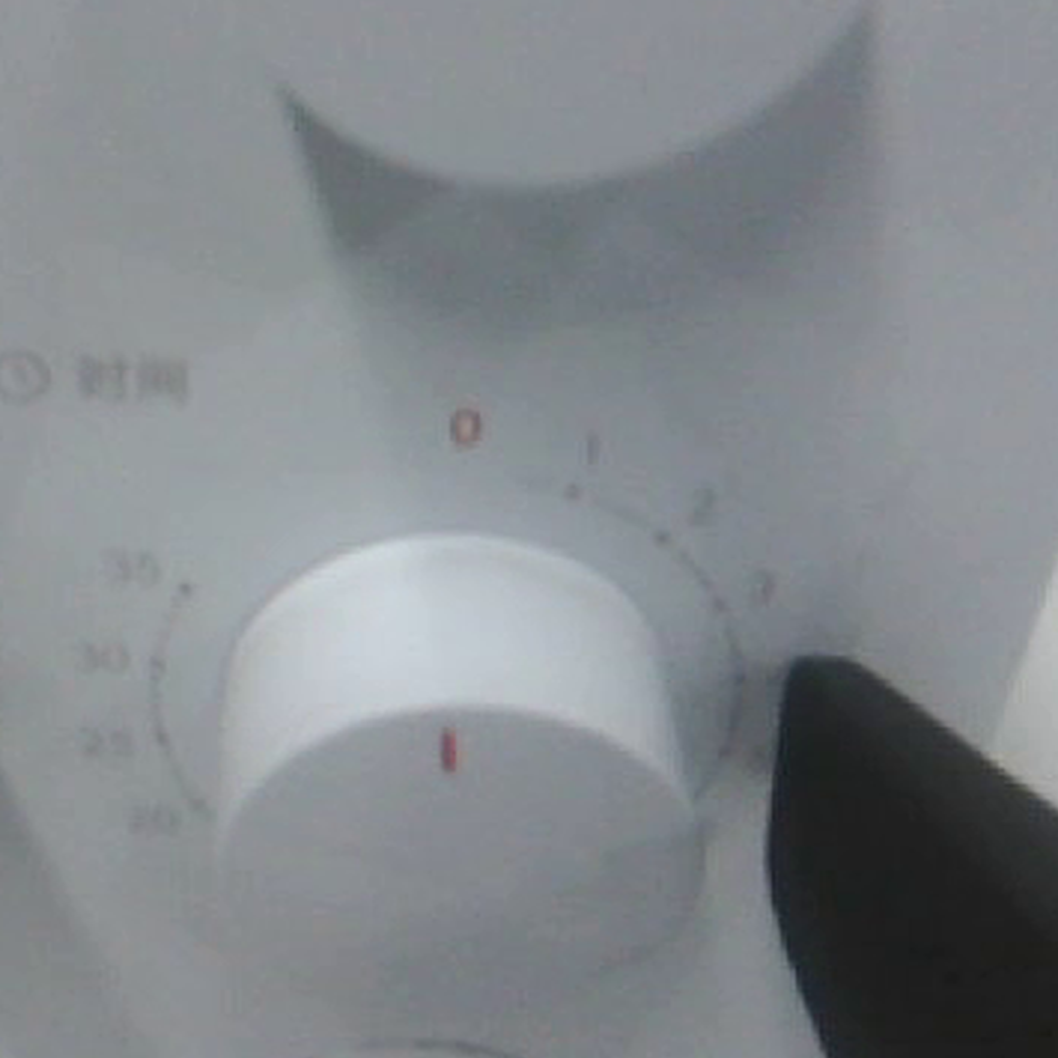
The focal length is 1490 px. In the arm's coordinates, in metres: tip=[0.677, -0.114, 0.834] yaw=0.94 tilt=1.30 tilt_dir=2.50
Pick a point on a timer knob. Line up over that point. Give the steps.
Timer knob: pixel (451, 758)
Going straight down, the gripper lands at: (363, 753)
Error right in the picture ≈ 0.005 m
Error up in the picture ≈ -0.012 m
Picture right, in the arm's axes = (cos(yaw), sin(yaw)) = (cos(0.94), sin(0.94)) = (0.590, 0.808)
Picture up, in the arm's axes = (-sin(yaw), cos(yaw)) = (-0.808, 0.590)
Move = error right * picture right + error up * picture up = 0.005 * (0.590, 0.808) + (-0.012) * (-0.808, 0.590) = (0.013, -0.003) m
Target = tip + move = (0.677, -0.114) + (0.013, -0.003) = (0.690, -0.117) m
Length of the move = sqrt(0.013^2 + (-0.003)^2) = 0.013 m
Lined up already (within 0.02 m)? 0.013 < 0.02, so yes
